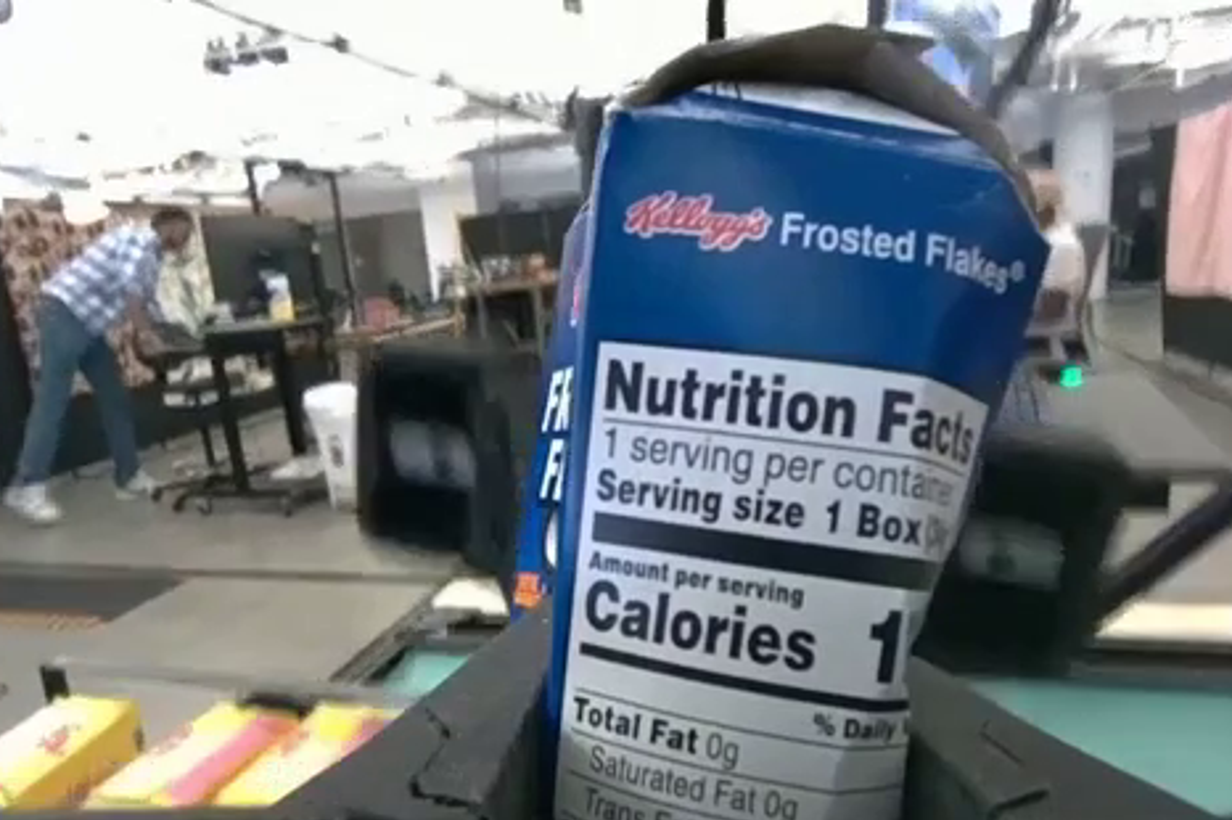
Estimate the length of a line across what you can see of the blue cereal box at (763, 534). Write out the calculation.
Real size: about 3.2 cm
Endpoints: (563, 488), (936, 575)
Apparent size = sqrt((936 - 563)^2 + (575 - 488)^2) = 383 px
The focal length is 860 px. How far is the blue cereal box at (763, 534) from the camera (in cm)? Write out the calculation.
Depth = focal length * real size / apparent size = 860 * 3.2 / 383 = 7.2 cm
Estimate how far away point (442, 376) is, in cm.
22.3
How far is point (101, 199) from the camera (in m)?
5.357
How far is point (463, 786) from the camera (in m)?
0.061
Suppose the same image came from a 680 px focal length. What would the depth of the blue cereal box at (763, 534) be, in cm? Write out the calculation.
Depth = focal length * real size / apparent size = 680 * 3.2 / 383 = 5.7 cm
